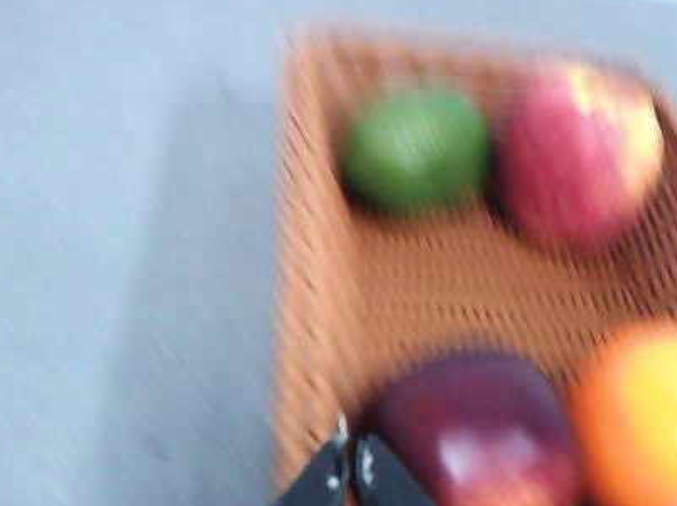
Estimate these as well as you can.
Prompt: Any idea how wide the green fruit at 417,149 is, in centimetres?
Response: 7.3 cm

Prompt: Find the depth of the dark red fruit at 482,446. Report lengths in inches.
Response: 8.0 in

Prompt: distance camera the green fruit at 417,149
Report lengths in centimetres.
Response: 33.2 cm

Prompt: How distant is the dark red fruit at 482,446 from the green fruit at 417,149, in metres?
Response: 0.163 m

